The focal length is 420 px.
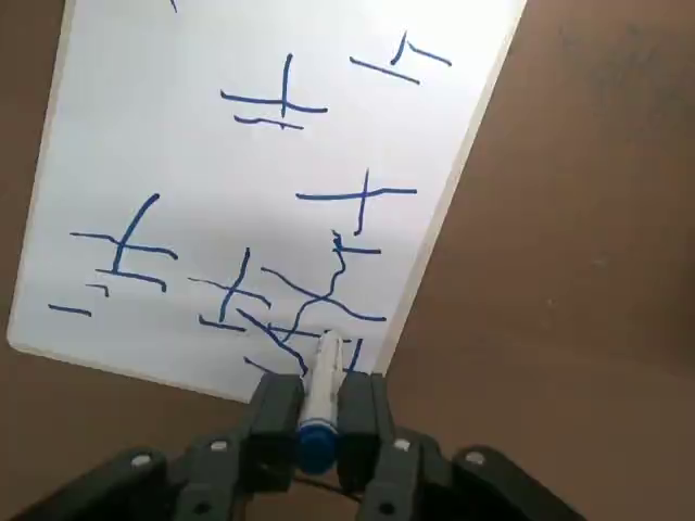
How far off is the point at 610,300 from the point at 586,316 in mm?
19

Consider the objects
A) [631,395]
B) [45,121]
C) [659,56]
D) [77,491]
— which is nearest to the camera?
[77,491]

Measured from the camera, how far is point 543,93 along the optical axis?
0.801 feet

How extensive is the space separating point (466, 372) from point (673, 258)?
0.523ft

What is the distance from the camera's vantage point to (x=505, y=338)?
0.917ft

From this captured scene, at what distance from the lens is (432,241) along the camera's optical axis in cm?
25.7

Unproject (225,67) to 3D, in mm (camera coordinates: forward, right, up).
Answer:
(220, -66, 104)

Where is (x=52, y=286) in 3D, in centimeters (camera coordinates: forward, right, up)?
(23.8, -17.0, -1.2)

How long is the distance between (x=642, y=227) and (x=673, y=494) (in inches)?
8.84

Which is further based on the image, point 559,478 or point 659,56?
point 559,478

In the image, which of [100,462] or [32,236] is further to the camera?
[100,462]

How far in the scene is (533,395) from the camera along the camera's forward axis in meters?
0.293

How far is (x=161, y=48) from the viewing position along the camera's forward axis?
0.705ft

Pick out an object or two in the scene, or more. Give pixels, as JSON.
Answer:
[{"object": "blue pen", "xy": [321, 418]}]

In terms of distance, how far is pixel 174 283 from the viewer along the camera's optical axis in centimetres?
24.5

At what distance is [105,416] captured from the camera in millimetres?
261

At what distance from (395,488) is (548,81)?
243 mm

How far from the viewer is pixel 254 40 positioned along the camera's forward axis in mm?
219
